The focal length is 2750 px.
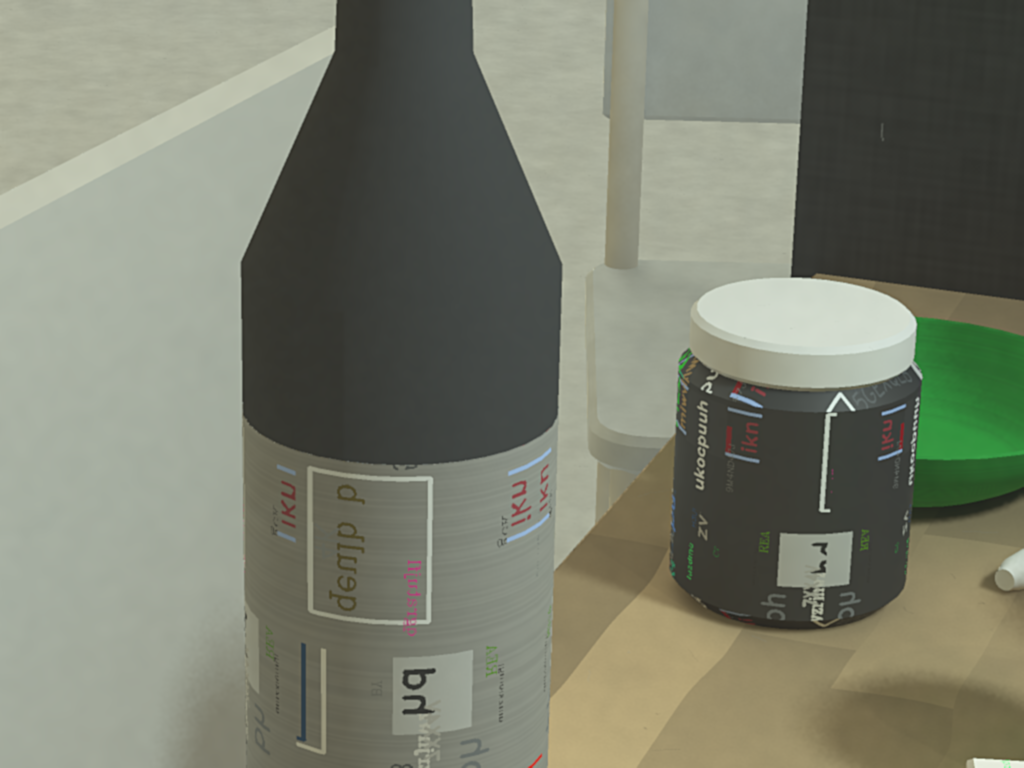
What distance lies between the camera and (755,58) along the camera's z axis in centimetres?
223.9

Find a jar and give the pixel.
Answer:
[795,452]

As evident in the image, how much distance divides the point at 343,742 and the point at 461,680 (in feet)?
0.105

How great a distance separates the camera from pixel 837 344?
2.843 feet

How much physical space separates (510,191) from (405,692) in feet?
0.395

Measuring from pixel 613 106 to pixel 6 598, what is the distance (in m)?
1.348

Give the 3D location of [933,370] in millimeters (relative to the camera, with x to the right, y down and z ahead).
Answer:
(165, -5, 1080)

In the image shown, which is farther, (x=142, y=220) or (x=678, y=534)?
(x=142, y=220)

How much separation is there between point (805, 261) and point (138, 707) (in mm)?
379

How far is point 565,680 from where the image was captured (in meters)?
0.861

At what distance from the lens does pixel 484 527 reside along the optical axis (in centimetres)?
63.9

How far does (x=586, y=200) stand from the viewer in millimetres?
4089

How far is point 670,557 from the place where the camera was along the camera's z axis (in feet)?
3.033

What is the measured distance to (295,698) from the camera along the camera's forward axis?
0.656 m

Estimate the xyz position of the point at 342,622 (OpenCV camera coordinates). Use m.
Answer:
(-0.040, 0.056, 0.642)

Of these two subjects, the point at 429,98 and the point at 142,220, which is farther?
the point at 142,220

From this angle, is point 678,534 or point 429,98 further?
point 678,534

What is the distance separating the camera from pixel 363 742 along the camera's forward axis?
652mm
